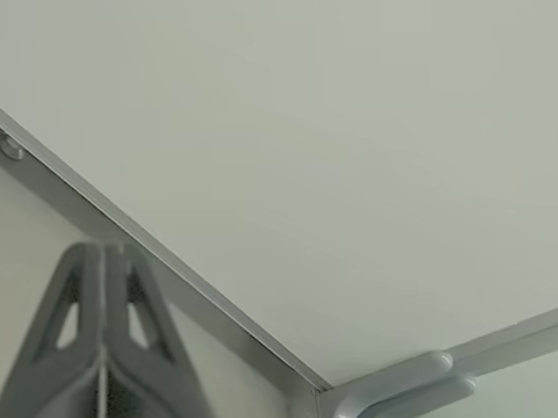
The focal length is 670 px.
Between the point at (455, 61) and the point at (277, 240), the greater distance from the camera belongs to the point at (277, 240).
The point at (456, 376) is at a depth of 38 inches.
The point at (179, 27) has a depth from the camera of 24 inches.
